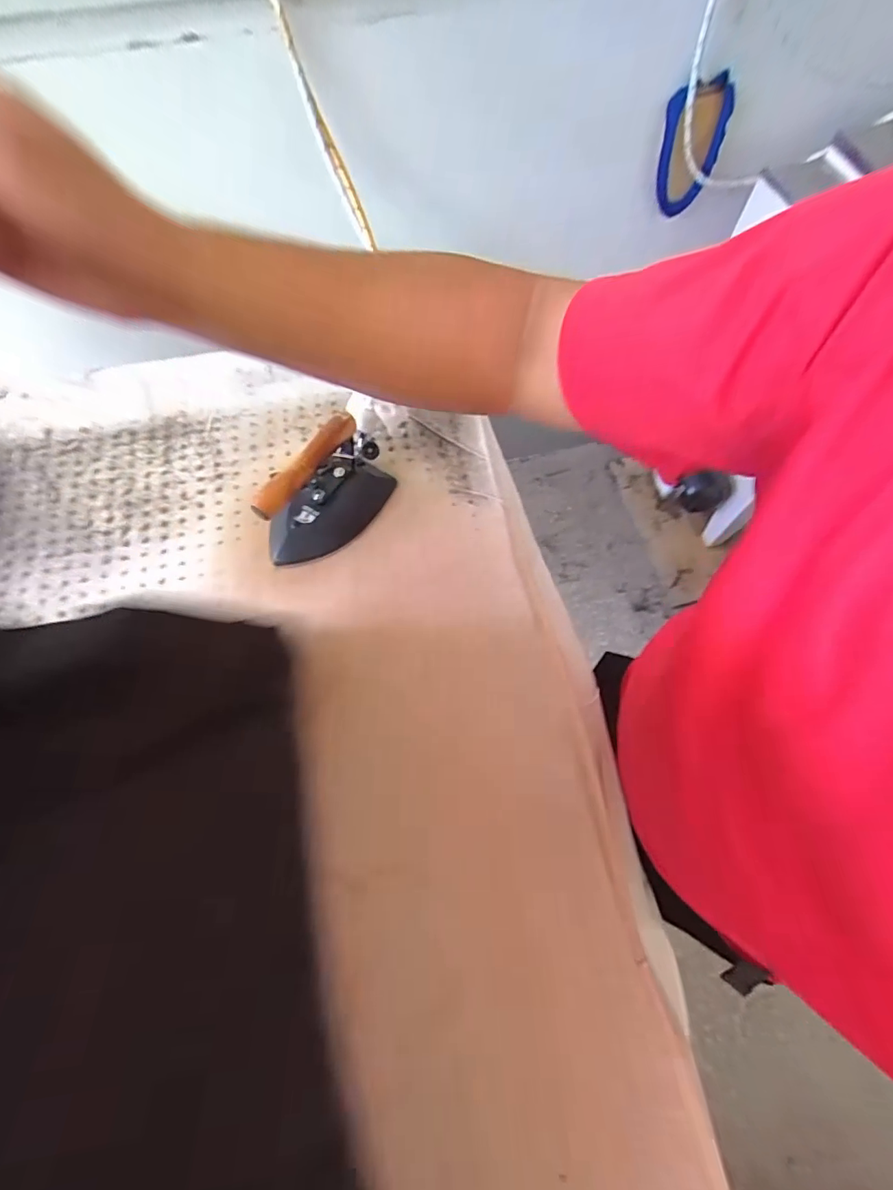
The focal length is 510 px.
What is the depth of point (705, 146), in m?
0.977
